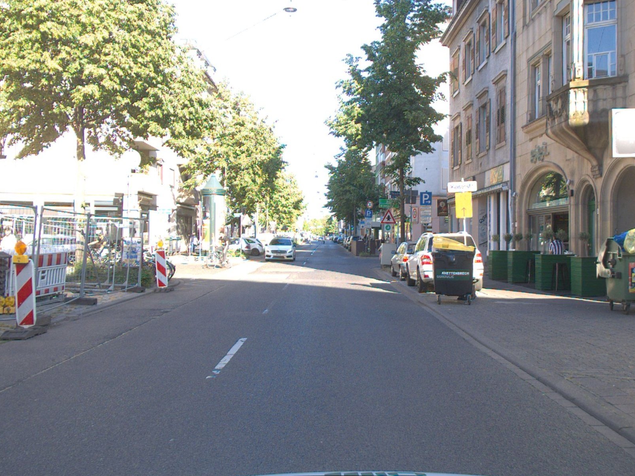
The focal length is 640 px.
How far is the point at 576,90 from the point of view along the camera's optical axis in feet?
51.0

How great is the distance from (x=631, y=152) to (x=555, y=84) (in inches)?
161

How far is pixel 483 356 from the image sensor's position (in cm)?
853

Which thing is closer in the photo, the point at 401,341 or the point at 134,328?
the point at 401,341

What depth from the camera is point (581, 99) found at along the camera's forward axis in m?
15.8

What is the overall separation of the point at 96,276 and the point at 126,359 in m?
12.2

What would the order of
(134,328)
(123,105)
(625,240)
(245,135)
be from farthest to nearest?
(245,135) > (123,105) > (625,240) > (134,328)

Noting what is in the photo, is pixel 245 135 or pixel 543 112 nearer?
pixel 543 112

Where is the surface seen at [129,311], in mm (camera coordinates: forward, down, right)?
(13947, 1512, -4029)

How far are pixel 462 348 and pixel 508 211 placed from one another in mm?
17283

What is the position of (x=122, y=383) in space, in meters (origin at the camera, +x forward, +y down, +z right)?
(6.99, 1.49, -2.09)

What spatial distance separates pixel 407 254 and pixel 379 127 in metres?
6.98

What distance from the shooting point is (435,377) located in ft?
23.9

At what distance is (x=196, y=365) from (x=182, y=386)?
1.07 m

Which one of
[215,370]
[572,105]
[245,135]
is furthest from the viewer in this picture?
[245,135]

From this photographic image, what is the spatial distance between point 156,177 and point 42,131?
25714mm

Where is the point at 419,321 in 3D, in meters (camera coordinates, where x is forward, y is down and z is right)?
(12.26, 1.52, 1.97)

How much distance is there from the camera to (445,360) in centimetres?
823

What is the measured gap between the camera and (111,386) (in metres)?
6.83

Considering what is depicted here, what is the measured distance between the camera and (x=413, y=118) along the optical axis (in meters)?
26.4

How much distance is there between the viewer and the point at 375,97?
27.8m

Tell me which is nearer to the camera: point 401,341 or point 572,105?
point 401,341

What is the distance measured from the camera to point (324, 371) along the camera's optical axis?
7.51 m
